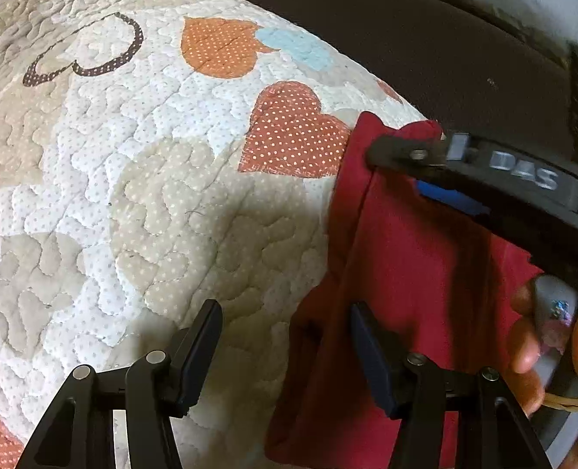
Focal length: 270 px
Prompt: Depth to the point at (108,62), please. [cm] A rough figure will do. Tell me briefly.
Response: Estimated at 13 cm.

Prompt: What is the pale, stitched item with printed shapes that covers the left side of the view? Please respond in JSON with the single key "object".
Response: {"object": "quilt"}

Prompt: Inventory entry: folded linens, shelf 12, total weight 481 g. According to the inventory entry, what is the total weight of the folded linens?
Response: The total weight of the folded linens is 481 g.

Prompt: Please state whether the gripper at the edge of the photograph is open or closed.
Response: The gripper is open, with its black fingers spread apart.

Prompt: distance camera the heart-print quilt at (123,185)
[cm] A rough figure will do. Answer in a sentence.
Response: I'd estimate 12 cm.

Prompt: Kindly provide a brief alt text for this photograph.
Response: Robot gripper above fabric on a bed

